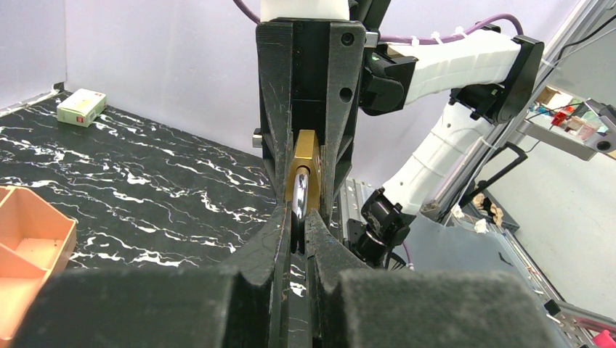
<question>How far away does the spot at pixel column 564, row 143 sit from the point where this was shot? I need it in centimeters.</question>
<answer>75.6 cm.</answer>
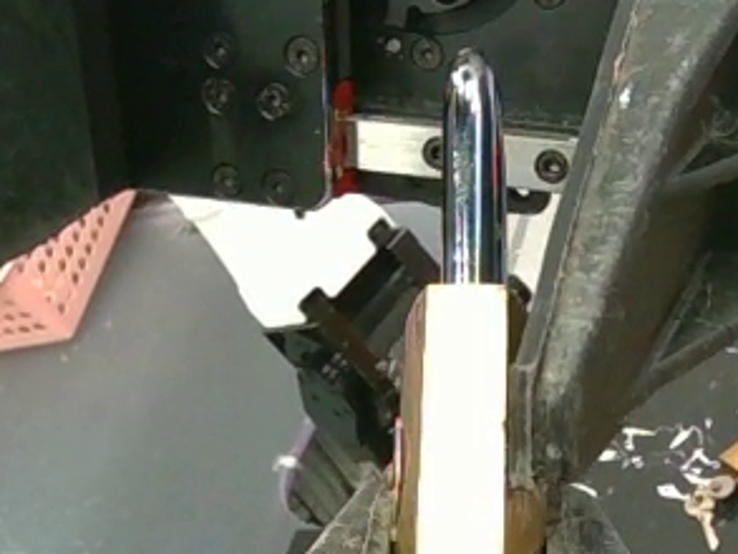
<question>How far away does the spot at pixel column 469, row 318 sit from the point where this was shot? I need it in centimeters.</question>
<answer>12.6 cm.</answer>
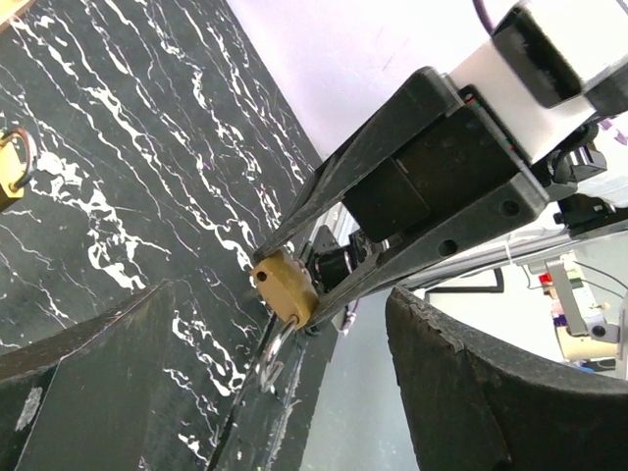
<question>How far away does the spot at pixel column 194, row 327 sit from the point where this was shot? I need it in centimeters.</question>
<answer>42.1 cm.</answer>
